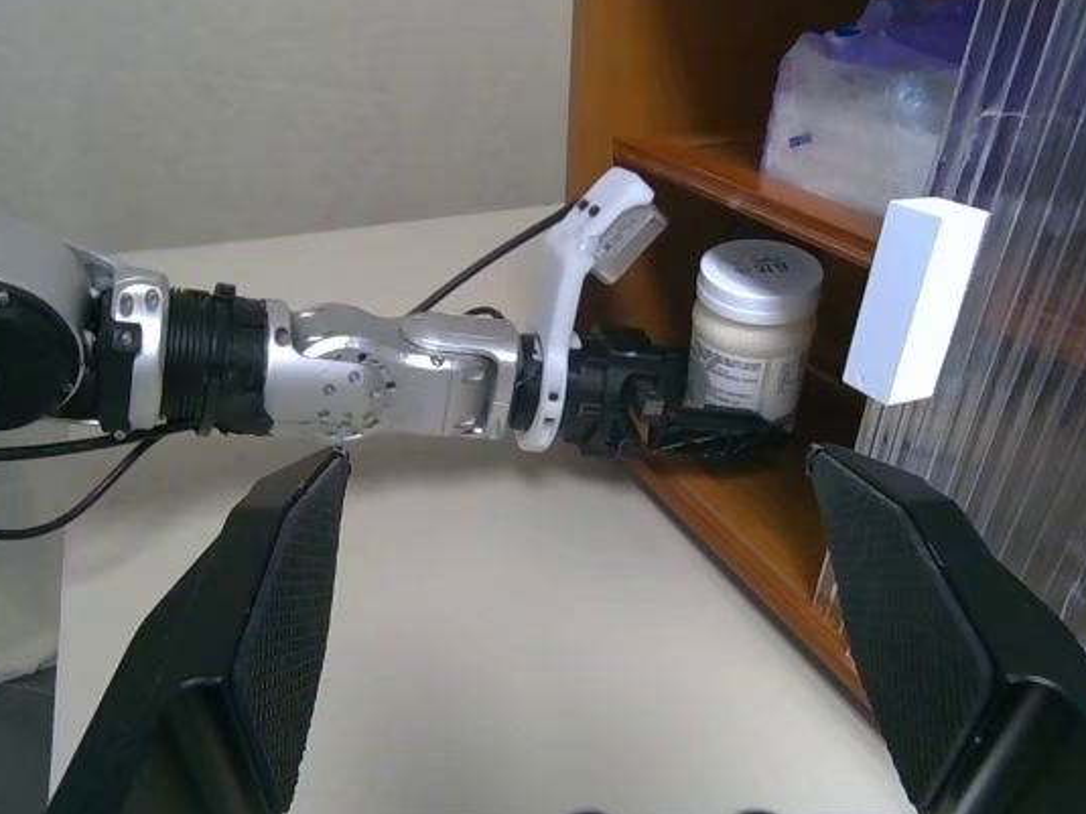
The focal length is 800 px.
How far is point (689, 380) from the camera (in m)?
0.378
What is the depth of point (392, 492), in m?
0.424
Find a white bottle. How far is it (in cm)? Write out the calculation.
Location: (758, 285)
Endpoints: (735, 406), (769, 239)
Size in the image = √((769 - 735)² + (406 - 239)²) = 170 px
Real size ≈ 7.9 cm
Depth = focal length × real size / size in the image = 800 × 7.9 / 170 = 37.2 cm
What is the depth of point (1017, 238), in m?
0.210
